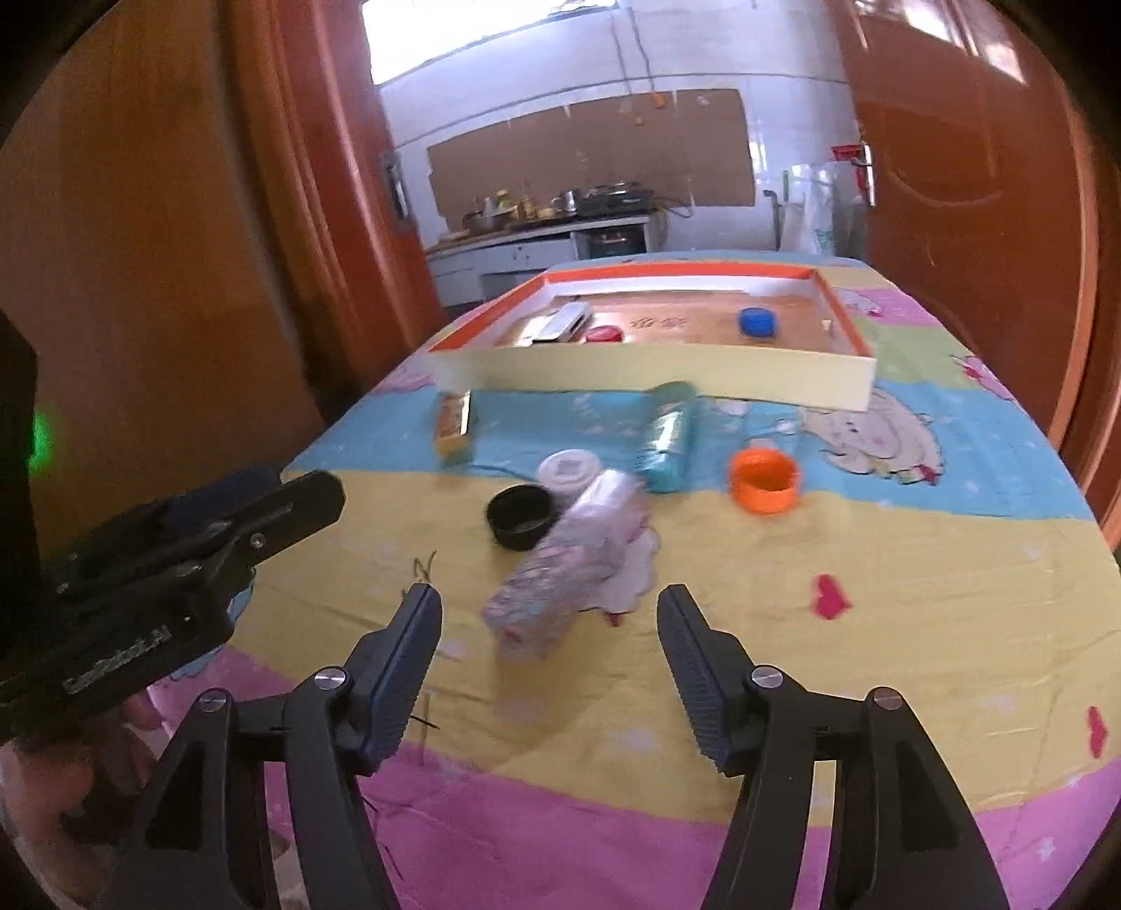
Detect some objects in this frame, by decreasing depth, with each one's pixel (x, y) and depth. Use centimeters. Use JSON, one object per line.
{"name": "silver metal object", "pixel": [567, 202], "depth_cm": 194.8}
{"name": "silver metal object", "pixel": [573, 316], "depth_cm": 34.9}
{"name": "silver metal object", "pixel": [389, 163], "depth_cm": 34.9}
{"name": "red bottle cap", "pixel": [602, 333], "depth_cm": 30.9}
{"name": "blue bottle cap", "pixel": [753, 322], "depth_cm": 28.4}
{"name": "small gold box", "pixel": [451, 436], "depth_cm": 22.6}
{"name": "white bottle cap", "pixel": [567, 474], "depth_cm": 18.8}
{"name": "teal bottle", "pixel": [663, 456], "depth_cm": 18.7}
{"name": "black bottle cap", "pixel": [518, 517], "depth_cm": 18.2}
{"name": "orange bottle cap", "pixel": [766, 481], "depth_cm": 16.8}
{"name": "silver metal object", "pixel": [767, 677], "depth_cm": 7.0}
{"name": "silver metal object", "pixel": [328, 678], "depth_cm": 6.9}
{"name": "silver metal object", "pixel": [888, 698], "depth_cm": 5.6}

